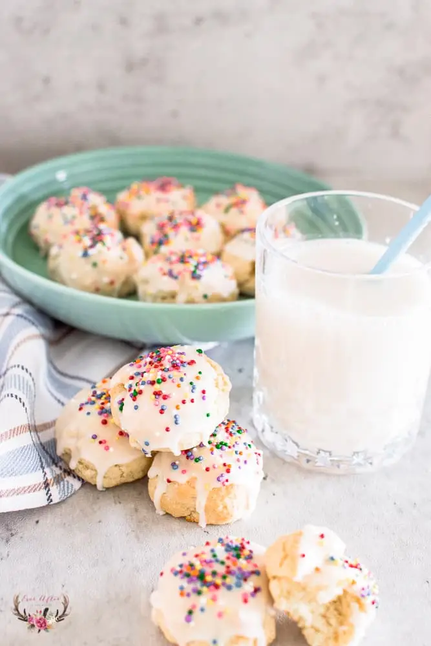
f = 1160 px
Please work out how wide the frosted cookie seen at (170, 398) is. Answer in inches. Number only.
2.1

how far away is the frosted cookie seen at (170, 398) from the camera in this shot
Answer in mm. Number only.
505

